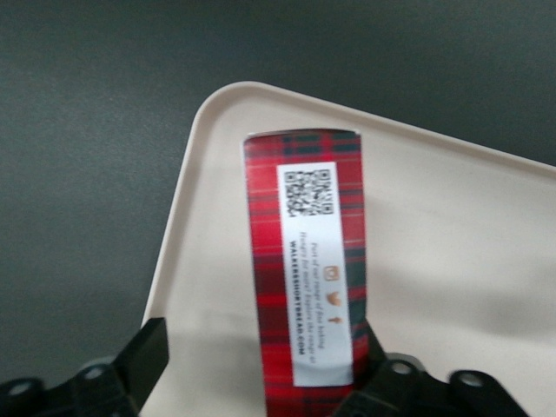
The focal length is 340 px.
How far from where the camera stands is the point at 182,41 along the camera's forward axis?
0.210 metres

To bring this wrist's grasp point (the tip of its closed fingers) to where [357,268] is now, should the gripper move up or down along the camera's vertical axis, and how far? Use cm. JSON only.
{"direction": "up", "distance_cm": 3.5}

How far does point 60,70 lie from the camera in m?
0.204

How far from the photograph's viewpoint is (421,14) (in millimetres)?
223

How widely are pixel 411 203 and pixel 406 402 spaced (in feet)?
0.493

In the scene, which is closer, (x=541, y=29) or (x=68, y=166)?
(x=68, y=166)

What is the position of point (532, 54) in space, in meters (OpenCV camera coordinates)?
(0.172, -0.108, 0.229)

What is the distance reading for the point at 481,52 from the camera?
0.742ft

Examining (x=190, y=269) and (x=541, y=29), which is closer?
(x=190, y=269)

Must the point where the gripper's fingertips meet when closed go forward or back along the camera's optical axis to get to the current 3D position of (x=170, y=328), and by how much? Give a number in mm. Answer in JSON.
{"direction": "forward", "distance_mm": 43}

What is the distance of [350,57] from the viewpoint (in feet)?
0.717

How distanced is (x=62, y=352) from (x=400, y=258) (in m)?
0.218

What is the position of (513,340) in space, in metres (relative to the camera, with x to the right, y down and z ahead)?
(0.156, 0.085, 0.224)

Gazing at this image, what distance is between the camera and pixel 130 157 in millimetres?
207

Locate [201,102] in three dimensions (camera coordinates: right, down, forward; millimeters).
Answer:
(-50, -70, 211)

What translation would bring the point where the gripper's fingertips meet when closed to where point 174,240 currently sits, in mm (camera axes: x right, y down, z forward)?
(-52, -36, 40)

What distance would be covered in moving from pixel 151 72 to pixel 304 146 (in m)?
0.152

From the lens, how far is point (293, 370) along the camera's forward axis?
0.109 metres

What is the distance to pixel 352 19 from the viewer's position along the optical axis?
21.9cm

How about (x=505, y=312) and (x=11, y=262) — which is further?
(x=505, y=312)

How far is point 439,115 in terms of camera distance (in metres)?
0.223

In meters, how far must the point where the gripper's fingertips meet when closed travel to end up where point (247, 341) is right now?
0.056

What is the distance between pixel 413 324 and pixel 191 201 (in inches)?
6.41

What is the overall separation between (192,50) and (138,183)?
0.090 metres

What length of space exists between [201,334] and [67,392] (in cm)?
10.8
